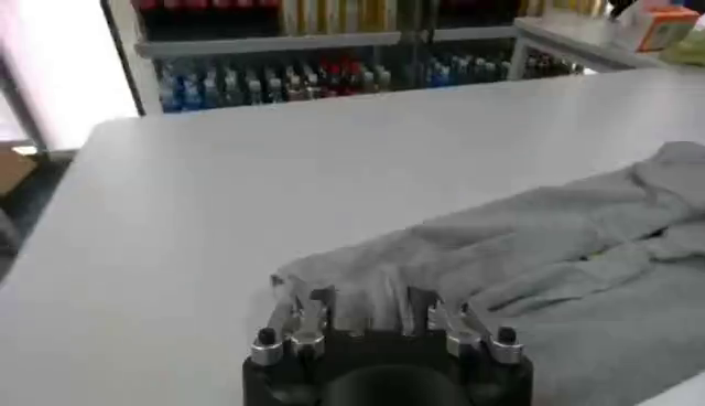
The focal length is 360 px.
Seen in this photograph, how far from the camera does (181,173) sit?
1.412 feet

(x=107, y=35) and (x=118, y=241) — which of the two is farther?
(x=107, y=35)

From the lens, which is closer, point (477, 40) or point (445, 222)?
point (445, 222)

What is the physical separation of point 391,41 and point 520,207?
1150 mm

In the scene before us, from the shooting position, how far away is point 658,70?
2.685 ft

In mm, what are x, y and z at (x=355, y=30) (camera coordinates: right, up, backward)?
(6, 633, -1295)

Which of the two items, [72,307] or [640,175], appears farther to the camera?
[640,175]

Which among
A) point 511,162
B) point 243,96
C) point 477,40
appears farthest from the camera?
point 477,40

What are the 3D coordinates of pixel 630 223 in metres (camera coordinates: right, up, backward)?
(0.277, -0.016, -0.360)

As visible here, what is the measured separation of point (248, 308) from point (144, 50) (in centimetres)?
116.5

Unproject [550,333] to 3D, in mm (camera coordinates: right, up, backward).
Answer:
(140, -90, -258)

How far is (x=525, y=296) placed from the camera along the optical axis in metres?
0.29

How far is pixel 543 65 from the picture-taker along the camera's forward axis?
64.61 inches

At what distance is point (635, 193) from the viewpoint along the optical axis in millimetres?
396

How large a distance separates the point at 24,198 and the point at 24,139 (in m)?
0.31

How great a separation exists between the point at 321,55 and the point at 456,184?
124.0cm

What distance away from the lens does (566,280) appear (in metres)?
0.30

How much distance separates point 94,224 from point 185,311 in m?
0.16

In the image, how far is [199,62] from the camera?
4.518 ft

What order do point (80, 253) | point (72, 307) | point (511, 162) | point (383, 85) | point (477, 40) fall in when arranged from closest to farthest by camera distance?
point (72, 307) < point (80, 253) < point (511, 162) < point (383, 85) < point (477, 40)

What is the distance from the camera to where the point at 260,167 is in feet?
1.47

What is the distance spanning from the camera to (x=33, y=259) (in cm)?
31.6

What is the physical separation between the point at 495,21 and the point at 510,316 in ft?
4.92
